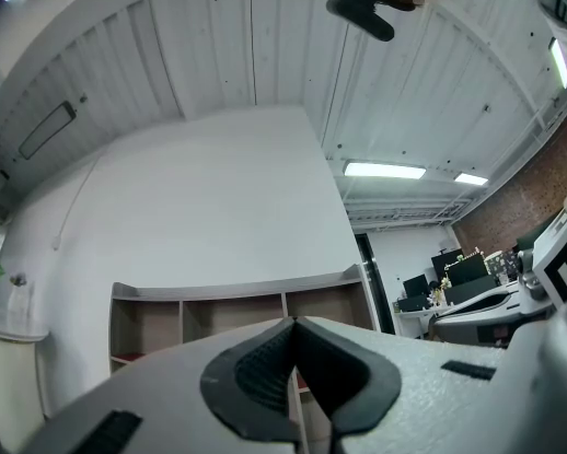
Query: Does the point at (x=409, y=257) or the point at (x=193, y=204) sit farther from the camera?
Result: The point at (x=409, y=257) lies farther out.
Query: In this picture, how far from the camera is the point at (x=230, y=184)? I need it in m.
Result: Roughly 0.83 meters from the viewpoint.
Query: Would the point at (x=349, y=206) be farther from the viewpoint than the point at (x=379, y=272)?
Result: no
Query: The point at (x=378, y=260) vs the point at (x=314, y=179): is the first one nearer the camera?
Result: no
